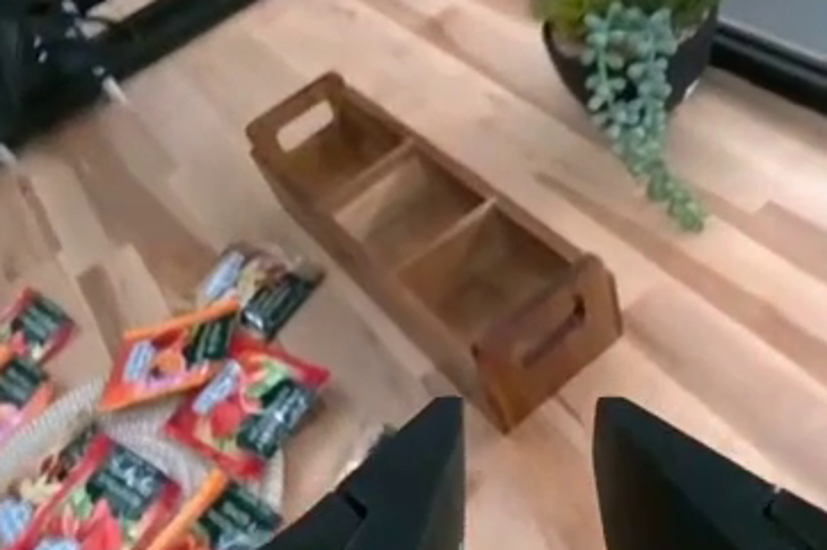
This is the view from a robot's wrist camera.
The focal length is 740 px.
- Which is positioned farther from the gripper's fingertips, the wooden three-compartment tray at (x=480, y=272) or the orange sachet already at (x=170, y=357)?
a) the wooden three-compartment tray
b) the orange sachet already
- b) the orange sachet already
- To reach the wooden three-compartment tray at (x=480, y=272), which way would the red strawberry sachet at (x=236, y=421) need to slide across the image, right or left?
a) right
b) left
- a) right
- Relative to the gripper, is the potted succulent on the right?
a) No
b) Yes
- b) Yes
- Which vertical direction in image space decreases the gripper's distance from the potted succulent?
a) down
b) up
- b) up
- To get to the red strawberry sachet, what vertical direction in the photo does the potted succulent need to move in?
a) up
b) down
- b) down
